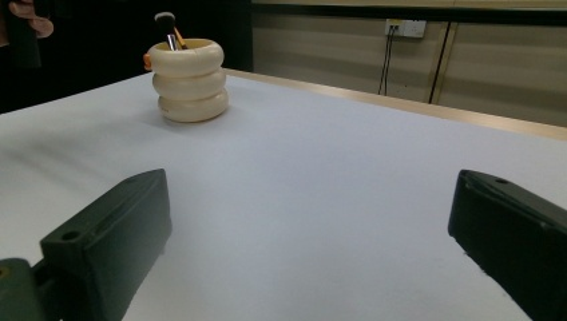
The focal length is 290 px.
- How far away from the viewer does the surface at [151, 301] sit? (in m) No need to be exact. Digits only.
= 0.19
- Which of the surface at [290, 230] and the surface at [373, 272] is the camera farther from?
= surface at [290, 230]
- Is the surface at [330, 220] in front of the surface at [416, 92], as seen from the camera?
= Yes.
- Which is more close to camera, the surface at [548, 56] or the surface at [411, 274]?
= surface at [411, 274]
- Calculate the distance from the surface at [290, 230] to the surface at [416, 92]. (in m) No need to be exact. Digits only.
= 1.43
